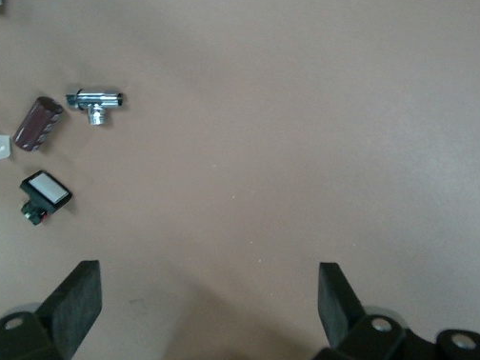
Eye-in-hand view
- Hooking the metal fitting and towing it rightward across the picture would take it which way, away from the centre or toward the centre?
= toward the centre
- Should a person facing the camera turn left to look at the dark red block at <37, 123>?
= no
